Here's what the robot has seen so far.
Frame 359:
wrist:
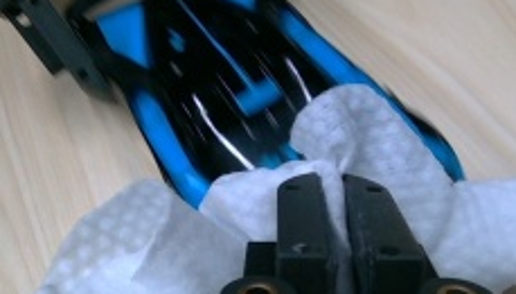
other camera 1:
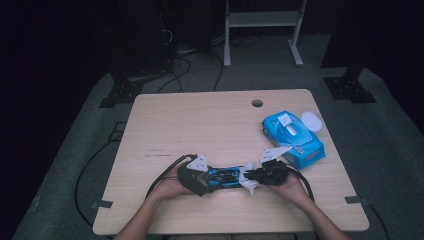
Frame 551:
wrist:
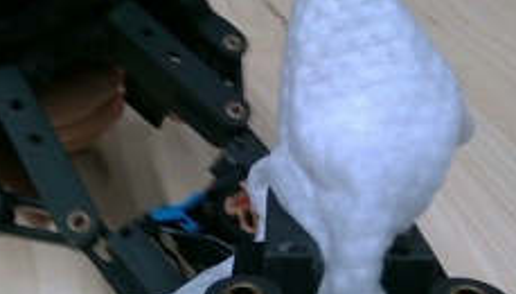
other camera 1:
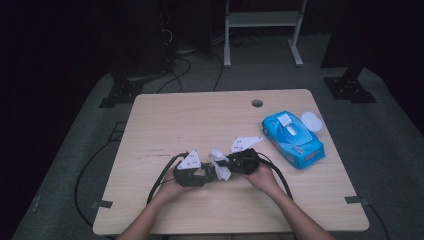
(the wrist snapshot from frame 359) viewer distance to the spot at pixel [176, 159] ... 13.5 cm
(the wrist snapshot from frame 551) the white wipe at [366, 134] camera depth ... 8.5 cm
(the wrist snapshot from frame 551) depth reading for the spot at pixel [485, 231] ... 18.9 cm
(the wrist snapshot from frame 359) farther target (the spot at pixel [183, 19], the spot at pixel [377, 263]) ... the spot at pixel [183, 19]
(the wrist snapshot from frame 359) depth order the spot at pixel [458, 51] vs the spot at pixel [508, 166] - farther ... the spot at pixel [458, 51]
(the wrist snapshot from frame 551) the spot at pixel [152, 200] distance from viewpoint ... 21.2 cm
